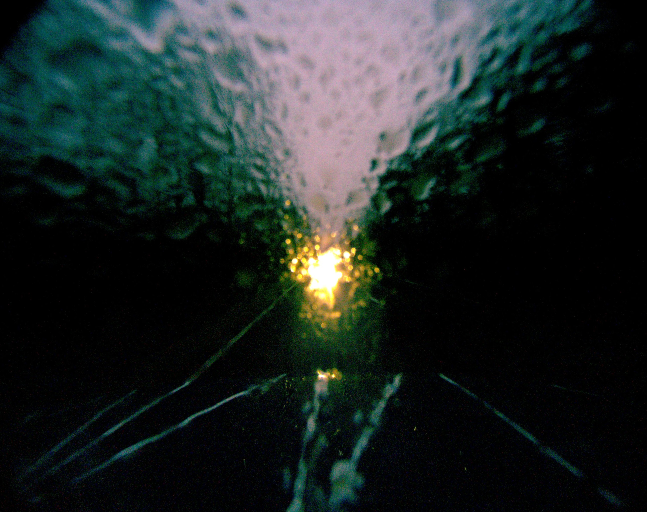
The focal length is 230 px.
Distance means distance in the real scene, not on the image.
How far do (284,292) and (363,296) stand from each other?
3.97 metres

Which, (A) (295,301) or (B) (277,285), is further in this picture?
(B) (277,285)

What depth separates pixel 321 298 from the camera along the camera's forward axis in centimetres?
902

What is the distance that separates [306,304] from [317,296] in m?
1.47

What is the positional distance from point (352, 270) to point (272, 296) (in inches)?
623

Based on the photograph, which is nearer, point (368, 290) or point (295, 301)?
point (295, 301)

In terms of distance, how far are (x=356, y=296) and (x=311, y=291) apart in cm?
270

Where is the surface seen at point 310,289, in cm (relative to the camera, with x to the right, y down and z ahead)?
(-71, 154, 1132)

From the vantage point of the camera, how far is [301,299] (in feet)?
28.6

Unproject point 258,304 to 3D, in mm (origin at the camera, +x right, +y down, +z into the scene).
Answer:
(-2504, 1728, 8536)

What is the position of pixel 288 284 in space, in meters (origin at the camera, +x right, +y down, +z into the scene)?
(-2.27, 1.60, 14.10)

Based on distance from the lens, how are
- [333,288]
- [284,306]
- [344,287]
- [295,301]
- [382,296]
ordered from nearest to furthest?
[284,306]
[295,301]
[382,296]
[333,288]
[344,287]

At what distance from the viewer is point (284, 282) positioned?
1581cm

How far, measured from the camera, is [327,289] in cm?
1122

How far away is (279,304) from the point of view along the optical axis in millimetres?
8059

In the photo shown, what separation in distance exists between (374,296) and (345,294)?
47.1 inches

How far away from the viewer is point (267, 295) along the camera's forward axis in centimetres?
1065

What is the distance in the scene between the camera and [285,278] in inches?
728

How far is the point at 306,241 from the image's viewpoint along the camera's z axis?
77.3 m

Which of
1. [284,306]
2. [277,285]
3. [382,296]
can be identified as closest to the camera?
[284,306]

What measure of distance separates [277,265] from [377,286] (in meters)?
29.2

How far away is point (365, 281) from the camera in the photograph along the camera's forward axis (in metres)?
14.5

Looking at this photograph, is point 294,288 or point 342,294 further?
point 294,288
